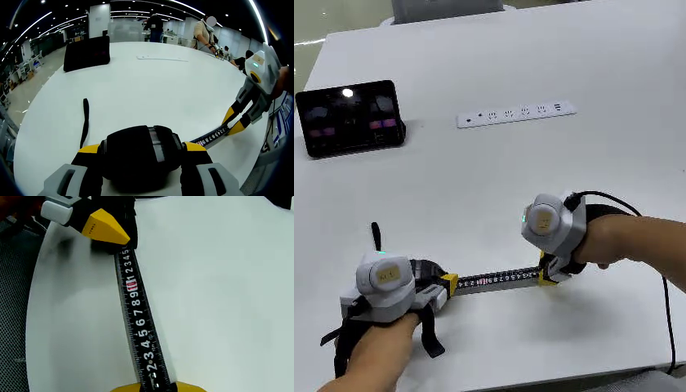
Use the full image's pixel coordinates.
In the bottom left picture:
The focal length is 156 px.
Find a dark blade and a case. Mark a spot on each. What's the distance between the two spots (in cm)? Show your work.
Dark blade: at (141, 327), depth ≈ 12.6 cm
Case: at (114, 201), depth ≈ 15.1 cm
Gap in the image plane ≈ 14.7 cm
Depth gap = 15.1 − 12.6 = 2.5 cm
Total distance = √(gap in the image plane² + depth gap²) = √(14.7² + 2.5²) = 14.9 cm
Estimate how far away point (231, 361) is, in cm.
13.2
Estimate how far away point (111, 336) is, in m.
0.146
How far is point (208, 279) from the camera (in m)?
0.167
